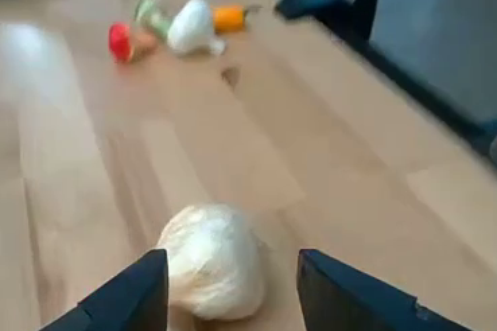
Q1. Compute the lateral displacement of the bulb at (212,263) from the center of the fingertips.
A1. Left by 0.4 centimeters.

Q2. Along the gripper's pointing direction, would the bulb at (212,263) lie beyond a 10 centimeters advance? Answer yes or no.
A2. No.

